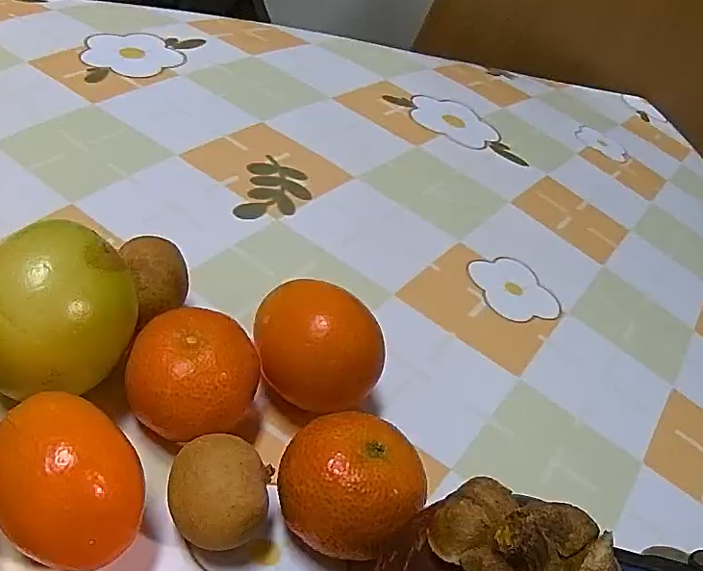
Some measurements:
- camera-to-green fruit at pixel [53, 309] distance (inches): 6.5
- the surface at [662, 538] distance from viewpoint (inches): 8.4
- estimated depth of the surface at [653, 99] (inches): 22.9
